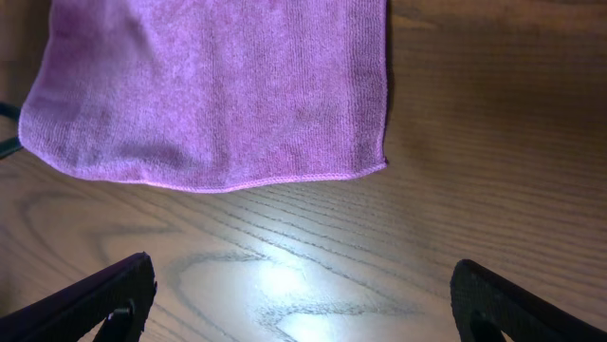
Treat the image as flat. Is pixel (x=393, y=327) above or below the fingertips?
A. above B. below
B
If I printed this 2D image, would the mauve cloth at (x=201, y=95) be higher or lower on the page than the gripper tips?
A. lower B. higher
B
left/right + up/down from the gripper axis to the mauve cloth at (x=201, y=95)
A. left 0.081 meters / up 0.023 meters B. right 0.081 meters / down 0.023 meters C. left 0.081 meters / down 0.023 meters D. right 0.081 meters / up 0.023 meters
A
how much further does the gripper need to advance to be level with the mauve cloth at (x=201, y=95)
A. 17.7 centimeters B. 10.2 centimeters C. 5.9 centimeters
A
